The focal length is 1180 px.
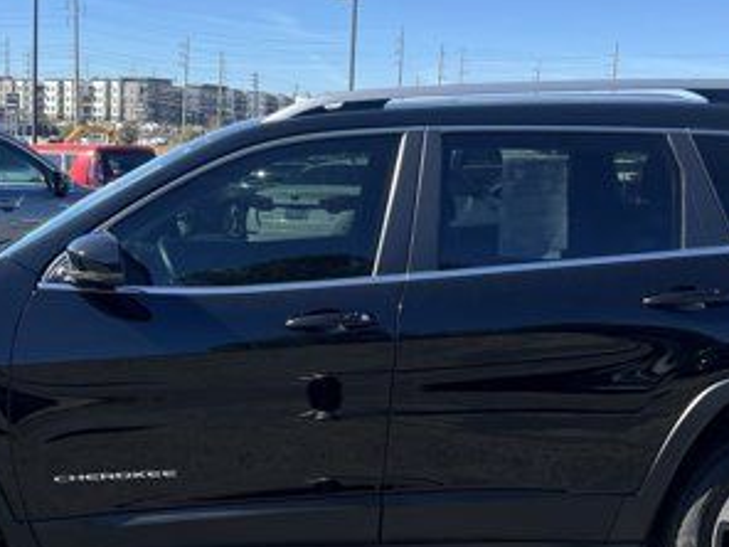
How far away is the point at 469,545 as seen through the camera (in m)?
3.81

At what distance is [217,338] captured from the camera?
360 centimetres

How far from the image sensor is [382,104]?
13.1 feet

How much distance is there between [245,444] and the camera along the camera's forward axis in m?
3.63

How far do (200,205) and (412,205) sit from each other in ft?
2.23

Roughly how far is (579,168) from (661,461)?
38.2 inches

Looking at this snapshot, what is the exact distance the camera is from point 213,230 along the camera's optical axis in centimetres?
380

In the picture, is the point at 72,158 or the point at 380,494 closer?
the point at 380,494

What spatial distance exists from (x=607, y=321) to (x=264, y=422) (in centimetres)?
111

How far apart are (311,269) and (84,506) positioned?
3.40ft

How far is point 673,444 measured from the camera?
373cm

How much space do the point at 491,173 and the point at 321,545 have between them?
1.32m

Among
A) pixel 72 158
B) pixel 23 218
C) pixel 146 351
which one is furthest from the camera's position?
pixel 72 158

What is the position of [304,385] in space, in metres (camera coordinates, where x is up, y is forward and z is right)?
(-0.35, 3.62, -0.19)

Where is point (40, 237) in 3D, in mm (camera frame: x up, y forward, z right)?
(114, 3772, -1038)

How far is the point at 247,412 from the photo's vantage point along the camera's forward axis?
11.8 feet

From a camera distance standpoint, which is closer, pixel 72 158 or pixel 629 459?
pixel 629 459

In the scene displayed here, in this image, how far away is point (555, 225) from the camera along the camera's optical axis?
382 centimetres

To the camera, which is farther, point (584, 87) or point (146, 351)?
point (584, 87)

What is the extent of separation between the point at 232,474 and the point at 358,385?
0.48 meters

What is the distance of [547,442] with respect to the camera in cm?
371

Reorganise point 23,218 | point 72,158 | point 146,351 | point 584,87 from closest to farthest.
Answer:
point 146,351 → point 584,87 → point 23,218 → point 72,158

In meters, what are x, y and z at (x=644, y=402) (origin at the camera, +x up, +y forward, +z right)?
(-0.41, 3.70, 0.87)
